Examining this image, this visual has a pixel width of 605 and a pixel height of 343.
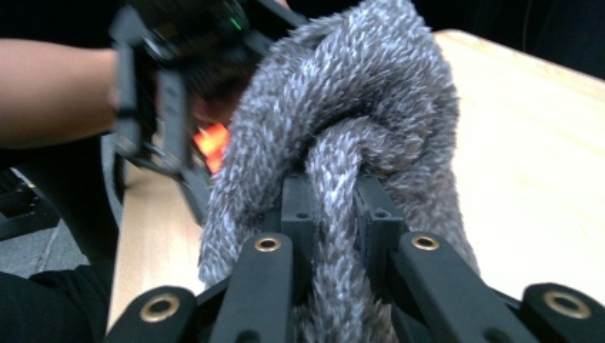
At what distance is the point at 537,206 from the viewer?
0.261 meters

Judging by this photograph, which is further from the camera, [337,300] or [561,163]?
[561,163]

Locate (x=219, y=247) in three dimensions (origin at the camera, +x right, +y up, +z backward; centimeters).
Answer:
(-2.3, -2.1, -8.7)

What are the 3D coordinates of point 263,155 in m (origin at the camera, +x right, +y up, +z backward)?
(-0.010, 0.004, -0.084)

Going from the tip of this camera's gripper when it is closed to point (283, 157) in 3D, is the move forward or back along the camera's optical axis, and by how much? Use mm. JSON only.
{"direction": "back", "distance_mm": 26}

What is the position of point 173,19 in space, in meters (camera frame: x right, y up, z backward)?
(-0.060, 0.070, -0.143)

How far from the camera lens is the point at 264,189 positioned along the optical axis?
0.086 meters

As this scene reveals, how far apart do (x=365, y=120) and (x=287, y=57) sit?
0.028 m

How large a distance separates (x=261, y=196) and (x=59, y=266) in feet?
4.178

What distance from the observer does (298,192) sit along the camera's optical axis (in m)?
0.082

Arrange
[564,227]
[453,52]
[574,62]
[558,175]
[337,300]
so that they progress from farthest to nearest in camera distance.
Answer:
[574,62]
[453,52]
[558,175]
[564,227]
[337,300]

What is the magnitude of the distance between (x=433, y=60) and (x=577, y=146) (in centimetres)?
33.6

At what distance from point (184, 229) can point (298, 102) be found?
22.9 centimetres

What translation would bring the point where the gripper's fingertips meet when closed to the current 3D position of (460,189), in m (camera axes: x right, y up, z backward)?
(0.136, -0.010, -0.171)

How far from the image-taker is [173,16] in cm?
14.2

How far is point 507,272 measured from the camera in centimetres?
21.9

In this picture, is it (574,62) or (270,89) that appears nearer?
(270,89)

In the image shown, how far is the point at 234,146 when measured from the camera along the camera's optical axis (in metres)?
0.085

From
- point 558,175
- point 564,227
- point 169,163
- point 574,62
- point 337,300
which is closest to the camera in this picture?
point 337,300

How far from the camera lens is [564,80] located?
1.361 feet

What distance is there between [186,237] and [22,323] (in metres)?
0.123

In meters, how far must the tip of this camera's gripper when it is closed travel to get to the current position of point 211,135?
0.058

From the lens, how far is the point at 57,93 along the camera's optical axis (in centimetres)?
25.2

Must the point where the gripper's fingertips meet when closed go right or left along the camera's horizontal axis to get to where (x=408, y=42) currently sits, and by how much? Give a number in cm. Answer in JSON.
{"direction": "right", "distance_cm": 1.9}

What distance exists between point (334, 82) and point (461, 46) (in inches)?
22.23

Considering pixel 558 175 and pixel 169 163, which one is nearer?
pixel 169 163

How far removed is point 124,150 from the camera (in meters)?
0.128
